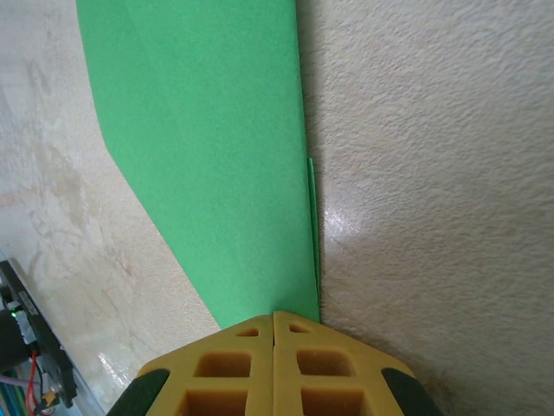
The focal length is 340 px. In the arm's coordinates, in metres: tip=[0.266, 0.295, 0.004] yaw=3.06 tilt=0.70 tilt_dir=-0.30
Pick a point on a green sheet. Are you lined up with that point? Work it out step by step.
Green sheet: pixel (195, 78)
Spot straight below the gripper: (279, 327)
Error right in the picture: about -0.025 m
Error up in the picture: about 0.065 m
Picture right, in the arm's axes = (cos(yaw), sin(yaw)) = (cos(3.06), sin(3.06)) = (-0.997, 0.082)
Picture up, in the arm's axes = (-sin(yaw), cos(yaw)) = (-0.082, -0.997)
Move = error right * picture right + error up * picture up = -0.025 * (-0.997, 0.082) + 0.065 * (-0.082, -0.997) = (0.020, -0.067) m
New position = tip + move = (0.266, 0.295) + (0.020, -0.067) = (0.286, 0.228) m
Distance to move = sqrt(0.020^2 + (-0.067)^2) = 0.070 m
Lined up (within 0.02 m)? 0.070 >= 0.02, so no
